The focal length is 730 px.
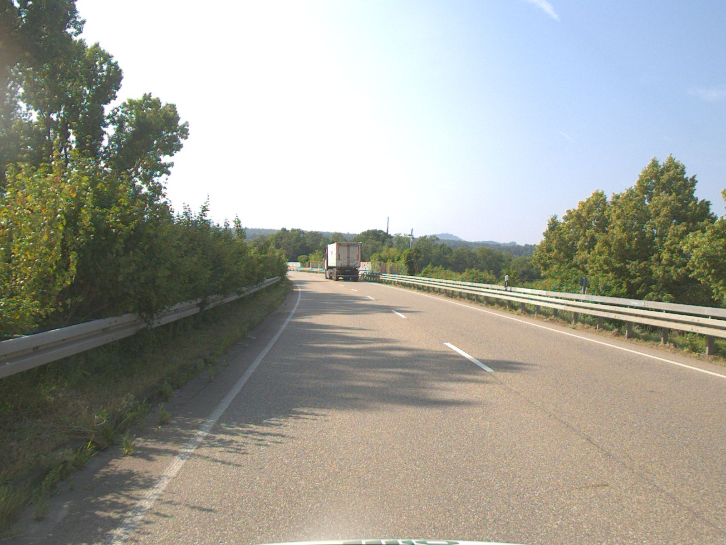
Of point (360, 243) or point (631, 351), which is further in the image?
point (360, 243)

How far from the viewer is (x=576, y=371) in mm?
11210

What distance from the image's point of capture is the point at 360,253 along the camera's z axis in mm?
72890

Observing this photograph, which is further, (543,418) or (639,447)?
(543,418)

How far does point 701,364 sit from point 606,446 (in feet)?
22.8

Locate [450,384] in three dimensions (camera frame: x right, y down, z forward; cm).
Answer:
(118, 142, 978)

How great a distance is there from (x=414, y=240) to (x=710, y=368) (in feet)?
215

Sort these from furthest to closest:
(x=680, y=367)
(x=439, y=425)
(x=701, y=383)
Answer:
(x=680, y=367)
(x=701, y=383)
(x=439, y=425)

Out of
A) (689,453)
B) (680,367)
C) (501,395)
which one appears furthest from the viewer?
(680,367)

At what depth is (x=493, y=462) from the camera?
5938 millimetres

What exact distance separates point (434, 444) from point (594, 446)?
4.58ft

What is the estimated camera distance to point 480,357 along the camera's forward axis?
507 inches

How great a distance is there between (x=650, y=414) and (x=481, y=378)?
2.80 m

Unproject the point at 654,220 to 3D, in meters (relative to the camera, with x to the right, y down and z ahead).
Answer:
(17.31, -2.94, 43.46)

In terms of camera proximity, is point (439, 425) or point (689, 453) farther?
point (439, 425)

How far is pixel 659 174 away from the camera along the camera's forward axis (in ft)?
142

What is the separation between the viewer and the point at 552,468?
5.74 metres

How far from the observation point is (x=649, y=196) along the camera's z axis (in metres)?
42.6

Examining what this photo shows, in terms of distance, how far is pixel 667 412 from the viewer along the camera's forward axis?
8.11m

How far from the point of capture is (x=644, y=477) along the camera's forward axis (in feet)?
17.9

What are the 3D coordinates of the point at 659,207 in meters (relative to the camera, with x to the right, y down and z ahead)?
(17.46, -3.65, 43.03)

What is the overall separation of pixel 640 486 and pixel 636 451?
1023 millimetres

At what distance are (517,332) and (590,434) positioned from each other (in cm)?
1143
